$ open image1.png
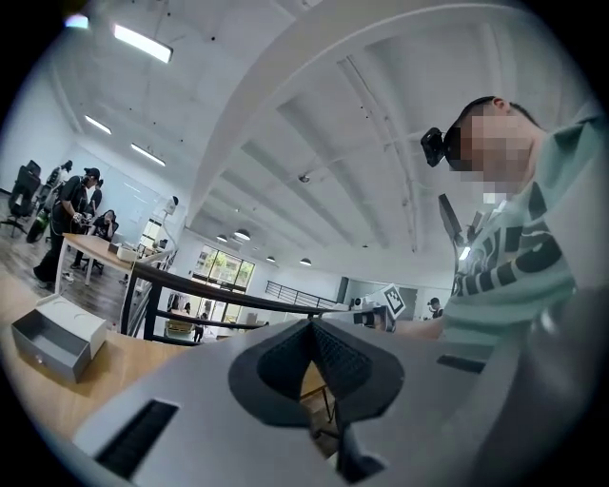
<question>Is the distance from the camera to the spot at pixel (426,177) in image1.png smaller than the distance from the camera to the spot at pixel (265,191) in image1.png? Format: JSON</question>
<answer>{"estimate": true}</answer>
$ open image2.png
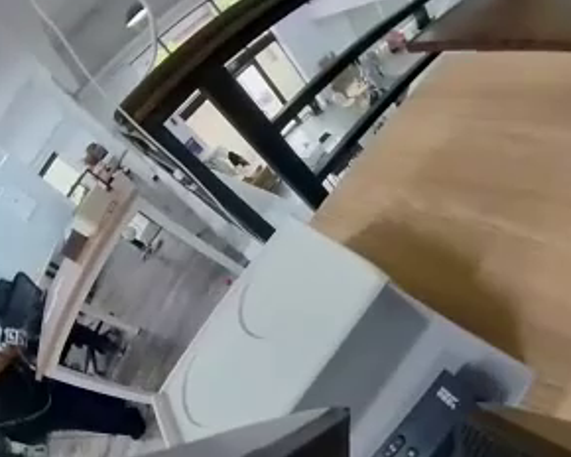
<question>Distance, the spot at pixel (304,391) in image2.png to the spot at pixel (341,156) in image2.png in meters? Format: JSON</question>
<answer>{"estimate_m": 0.69}</answer>
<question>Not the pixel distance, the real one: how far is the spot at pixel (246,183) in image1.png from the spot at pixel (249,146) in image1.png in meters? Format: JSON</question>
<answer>{"estimate_m": 1.38}</answer>
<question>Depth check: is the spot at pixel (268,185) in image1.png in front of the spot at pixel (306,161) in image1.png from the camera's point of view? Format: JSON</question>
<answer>{"estimate": false}</answer>
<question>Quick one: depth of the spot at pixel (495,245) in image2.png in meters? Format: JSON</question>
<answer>{"estimate_m": 0.23}</answer>
